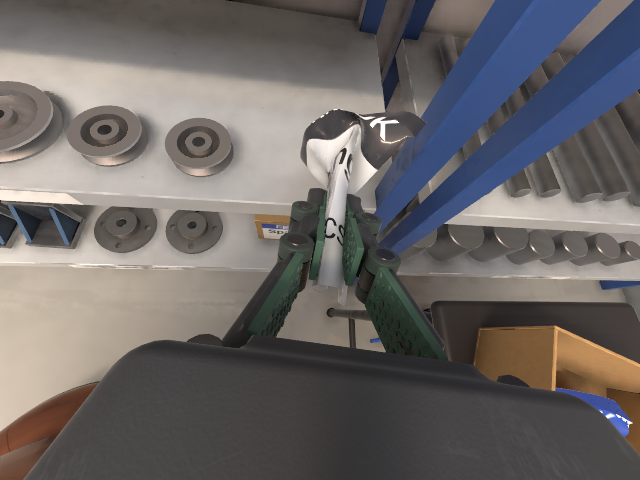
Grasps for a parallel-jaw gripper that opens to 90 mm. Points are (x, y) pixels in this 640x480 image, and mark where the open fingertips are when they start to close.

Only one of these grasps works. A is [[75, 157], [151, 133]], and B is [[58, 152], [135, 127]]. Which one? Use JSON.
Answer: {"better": "A", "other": "finger_hits_object"}

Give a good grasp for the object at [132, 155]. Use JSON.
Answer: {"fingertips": [[76, 156], [145, 123]]}

